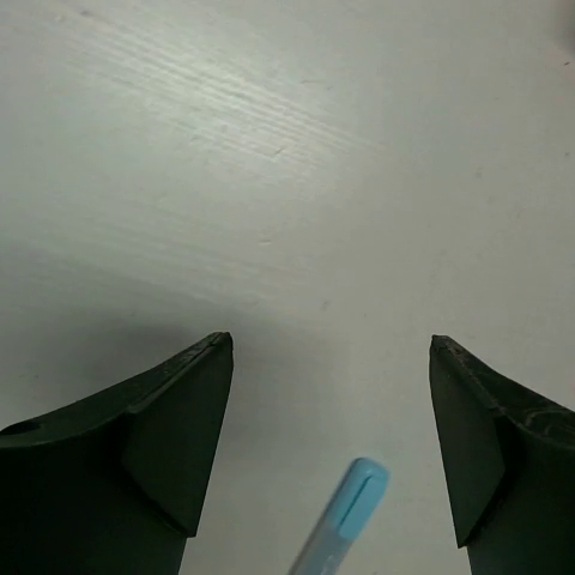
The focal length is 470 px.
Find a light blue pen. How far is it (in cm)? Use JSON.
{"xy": [352, 503], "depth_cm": 27.8}
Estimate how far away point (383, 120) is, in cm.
25.5
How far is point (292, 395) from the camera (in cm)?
26.6
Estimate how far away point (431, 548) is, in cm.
32.8
